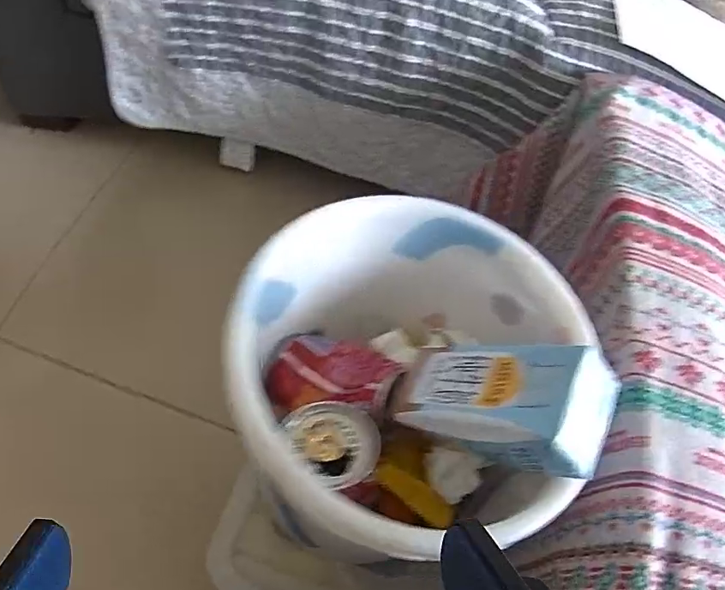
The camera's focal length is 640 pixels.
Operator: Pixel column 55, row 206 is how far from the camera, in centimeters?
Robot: ~67.6 centimeters.
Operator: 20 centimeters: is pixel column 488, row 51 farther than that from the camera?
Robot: Yes.
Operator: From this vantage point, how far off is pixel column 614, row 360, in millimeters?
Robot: ~268 millimeters.
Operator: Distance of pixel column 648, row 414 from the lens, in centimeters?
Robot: ~23.3 centimeters.
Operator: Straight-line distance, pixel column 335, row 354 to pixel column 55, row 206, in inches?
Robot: ~22.6 inches.
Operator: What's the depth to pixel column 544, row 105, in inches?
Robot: ~19.8 inches.
